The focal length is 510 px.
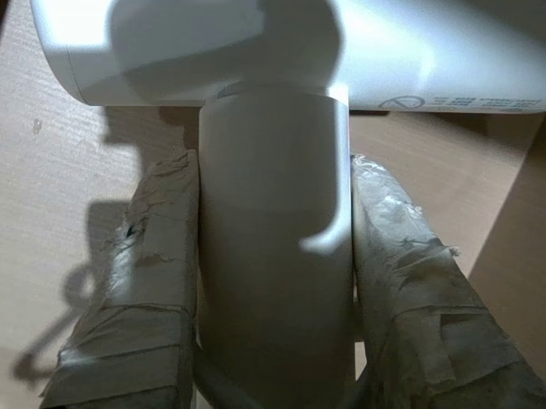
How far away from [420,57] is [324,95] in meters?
0.022

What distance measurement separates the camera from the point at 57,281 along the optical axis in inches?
9.06

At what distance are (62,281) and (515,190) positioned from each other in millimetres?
219

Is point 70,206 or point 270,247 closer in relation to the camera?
point 270,247

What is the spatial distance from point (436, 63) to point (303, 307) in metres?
0.061

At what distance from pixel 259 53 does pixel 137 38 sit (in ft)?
0.082

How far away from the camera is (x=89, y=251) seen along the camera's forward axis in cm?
23.0

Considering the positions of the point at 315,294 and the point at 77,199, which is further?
the point at 77,199

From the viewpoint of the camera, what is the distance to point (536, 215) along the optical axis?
0.237 metres

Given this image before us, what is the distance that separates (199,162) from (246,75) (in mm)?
24

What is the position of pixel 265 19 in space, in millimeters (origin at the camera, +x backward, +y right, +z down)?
(-100, -2, -36)

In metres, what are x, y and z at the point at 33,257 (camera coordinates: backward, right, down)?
(-0.225, -0.110, 0.024)

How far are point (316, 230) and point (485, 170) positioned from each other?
178 mm

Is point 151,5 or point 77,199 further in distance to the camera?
point 77,199

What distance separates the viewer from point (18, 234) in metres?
0.221

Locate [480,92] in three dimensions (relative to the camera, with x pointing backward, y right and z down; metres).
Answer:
(-0.124, 0.049, -0.027)

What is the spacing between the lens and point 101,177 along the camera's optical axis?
223 millimetres

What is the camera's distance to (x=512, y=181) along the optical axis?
26.1cm

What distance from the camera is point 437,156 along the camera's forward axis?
25.4cm

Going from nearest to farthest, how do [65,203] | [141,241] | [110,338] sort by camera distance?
[110,338]
[141,241]
[65,203]

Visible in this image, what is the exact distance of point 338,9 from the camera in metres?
0.101

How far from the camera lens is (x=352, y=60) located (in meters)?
0.110

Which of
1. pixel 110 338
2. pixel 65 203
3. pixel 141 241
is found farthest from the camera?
pixel 65 203
